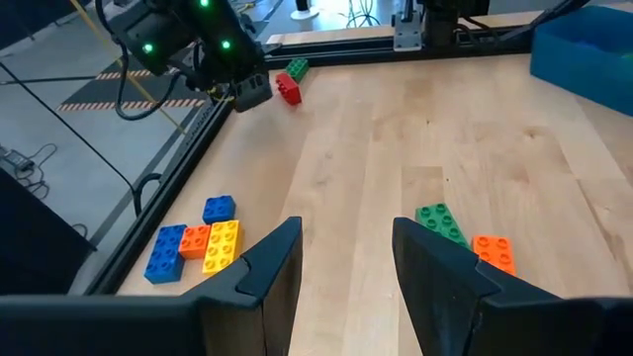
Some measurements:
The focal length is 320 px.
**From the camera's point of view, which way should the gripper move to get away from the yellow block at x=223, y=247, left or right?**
Right

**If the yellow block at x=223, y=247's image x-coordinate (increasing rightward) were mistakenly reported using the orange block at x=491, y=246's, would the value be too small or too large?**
Too large

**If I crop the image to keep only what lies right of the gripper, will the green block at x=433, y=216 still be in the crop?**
Yes

